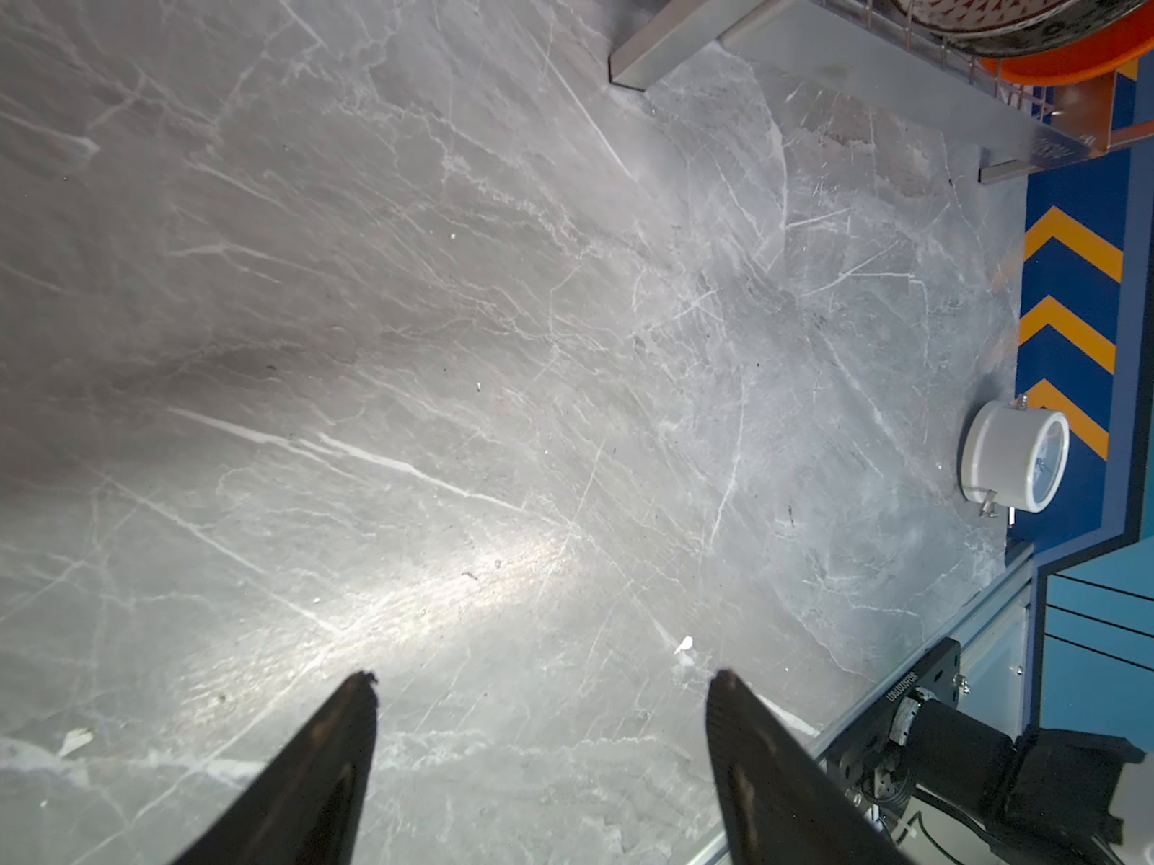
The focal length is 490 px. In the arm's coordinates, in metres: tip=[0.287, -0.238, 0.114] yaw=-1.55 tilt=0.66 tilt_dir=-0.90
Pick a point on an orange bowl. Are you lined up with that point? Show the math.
Orange bowl: at (1087, 61)
Going straight down, the gripper lands at: (405, 550)
Error right in the image: about 0.366 m
Error up in the image: about 0.222 m
Image right, in the arm's axes = (cos(yaw), sin(yaw)) = (cos(-1.55), sin(-1.55)) = (0.021, -1.000)
Image up, in the arm's axes = (-sin(yaw), cos(yaw)) = (1.000, 0.021)
Move = error right * image right + error up * image up = 0.366 * (0.021, -1.000) + 0.222 * (1.000, 0.021) = (0.230, -0.361) m
Goal = tip + move = (0.287, -0.238) + (0.230, -0.361) = (0.517, -0.599) m
Distance to move = sqrt(0.230^2 + (-0.361)^2) = 0.428 m
Lined up (within 0.02 m)? 0.428 >= 0.02, so no
